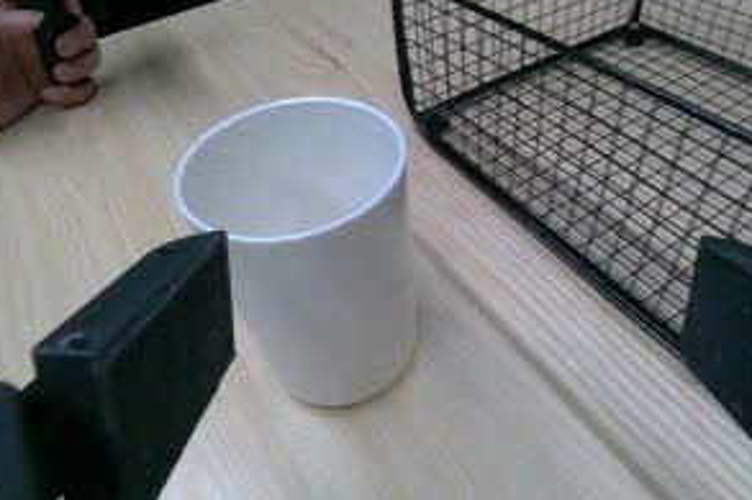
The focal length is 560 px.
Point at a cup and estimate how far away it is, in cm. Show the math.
Location: (291, 175)
Edge pixels: (285, 101), (305, 401)
Apparent size = sqrt((305 - 285)^2 + (401 - 101)^2) = 301 px
True size ≈ 11.4 cm
Depth = focal length * true size / apparent size = 560 * 11.4 / 301 = 21.2 cm
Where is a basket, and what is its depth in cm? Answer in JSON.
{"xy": [673, 67], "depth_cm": 37.9}
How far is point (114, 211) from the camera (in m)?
0.322
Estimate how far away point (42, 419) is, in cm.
6.1
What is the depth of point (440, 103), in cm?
36.8
